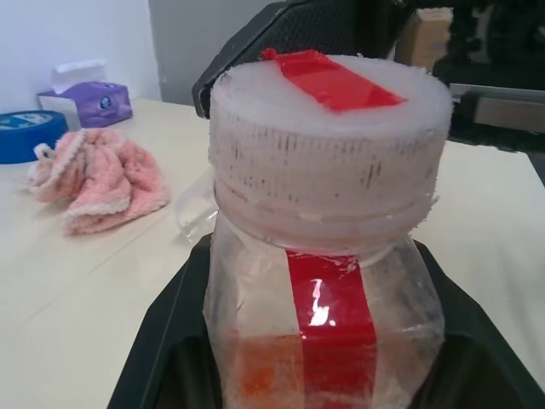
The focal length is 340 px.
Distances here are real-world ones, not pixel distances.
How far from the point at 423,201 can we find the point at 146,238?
0.306 m

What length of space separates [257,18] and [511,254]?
1.074 ft

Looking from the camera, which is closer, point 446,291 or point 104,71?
point 446,291

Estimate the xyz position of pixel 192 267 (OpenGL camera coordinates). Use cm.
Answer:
(-1.7, -1.3, -7.1)

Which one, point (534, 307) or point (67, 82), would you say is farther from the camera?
point (67, 82)

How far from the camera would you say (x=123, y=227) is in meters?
0.340

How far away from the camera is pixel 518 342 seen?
0.750ft

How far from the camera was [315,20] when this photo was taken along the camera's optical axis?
0.267 feet

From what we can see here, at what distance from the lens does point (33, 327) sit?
0.769 ft

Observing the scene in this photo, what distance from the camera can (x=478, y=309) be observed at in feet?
0.214

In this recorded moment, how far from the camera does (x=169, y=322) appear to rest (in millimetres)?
61

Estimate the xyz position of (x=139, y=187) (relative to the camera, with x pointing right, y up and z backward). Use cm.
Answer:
(-14.9, 2.1, -37.9)

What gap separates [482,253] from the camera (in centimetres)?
30.6

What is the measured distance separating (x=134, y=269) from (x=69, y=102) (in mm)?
425

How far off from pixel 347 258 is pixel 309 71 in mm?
36

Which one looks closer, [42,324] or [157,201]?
[42,324]

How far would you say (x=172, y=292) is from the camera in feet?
0.225

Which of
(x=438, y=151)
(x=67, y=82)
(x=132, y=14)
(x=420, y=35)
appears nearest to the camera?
(x=438, y=151)

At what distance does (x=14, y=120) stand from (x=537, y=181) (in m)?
0.765

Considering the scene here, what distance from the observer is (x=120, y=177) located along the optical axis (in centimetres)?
36.1

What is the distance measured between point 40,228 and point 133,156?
12.3cm

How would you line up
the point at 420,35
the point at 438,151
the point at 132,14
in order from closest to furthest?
the point at 438,151 < the point at 420,35 < the point at 132,14

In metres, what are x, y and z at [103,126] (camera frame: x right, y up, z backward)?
(-0.310, 0.146, -0.619)
